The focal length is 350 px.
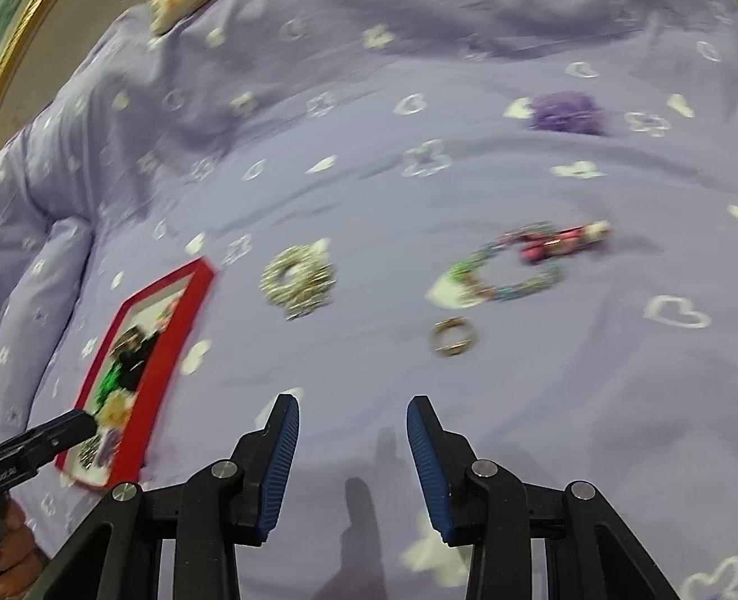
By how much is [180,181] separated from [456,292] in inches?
22.06

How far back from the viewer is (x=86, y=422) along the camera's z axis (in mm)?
167

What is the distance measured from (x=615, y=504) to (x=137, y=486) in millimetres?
161

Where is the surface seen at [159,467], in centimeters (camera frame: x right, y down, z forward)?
(-17.1, 13.7, 22.1)

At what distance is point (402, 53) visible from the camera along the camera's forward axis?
40.7 centimetres

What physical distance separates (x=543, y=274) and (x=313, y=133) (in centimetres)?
38.3

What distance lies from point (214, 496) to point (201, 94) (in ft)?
2.06

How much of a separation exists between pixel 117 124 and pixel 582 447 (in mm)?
809

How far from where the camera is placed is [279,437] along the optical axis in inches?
3.61

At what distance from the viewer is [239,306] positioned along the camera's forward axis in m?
0.32

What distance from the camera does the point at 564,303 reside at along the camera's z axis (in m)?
0.17

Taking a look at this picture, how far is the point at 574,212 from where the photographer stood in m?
0.20

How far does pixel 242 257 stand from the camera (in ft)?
1.24

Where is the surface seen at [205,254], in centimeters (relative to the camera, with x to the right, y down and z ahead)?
(-22.8, -6.6, 44.6)

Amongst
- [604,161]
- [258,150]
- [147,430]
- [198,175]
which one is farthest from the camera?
[198,175]

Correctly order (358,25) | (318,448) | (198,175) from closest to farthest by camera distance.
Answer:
(318,448), (358,25), (198,175)

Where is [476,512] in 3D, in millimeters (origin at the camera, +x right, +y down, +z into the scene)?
(25, 47, 65)

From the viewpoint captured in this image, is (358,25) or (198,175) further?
(198,175)

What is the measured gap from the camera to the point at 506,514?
0.06 m

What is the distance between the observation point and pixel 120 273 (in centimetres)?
56.0

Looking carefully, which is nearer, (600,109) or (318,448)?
(318,448)

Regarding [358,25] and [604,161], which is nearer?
[604,161]

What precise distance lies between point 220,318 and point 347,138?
270 mm
